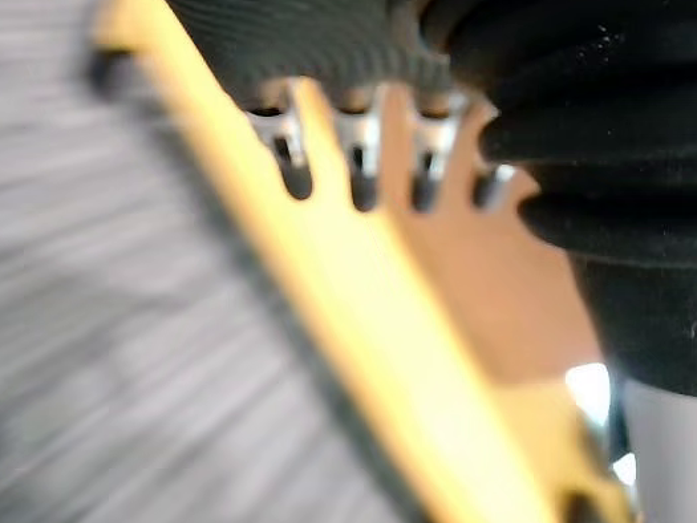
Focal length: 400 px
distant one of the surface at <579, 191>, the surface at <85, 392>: surface at <85, 392>
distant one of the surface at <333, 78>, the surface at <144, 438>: surface at <144, 438>
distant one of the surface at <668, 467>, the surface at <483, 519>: surface at <483, 519>
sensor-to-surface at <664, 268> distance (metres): 0.065
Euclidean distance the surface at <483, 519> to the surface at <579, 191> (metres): 0.602
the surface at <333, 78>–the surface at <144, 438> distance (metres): 0.483
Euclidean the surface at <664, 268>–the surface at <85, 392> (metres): 0.525
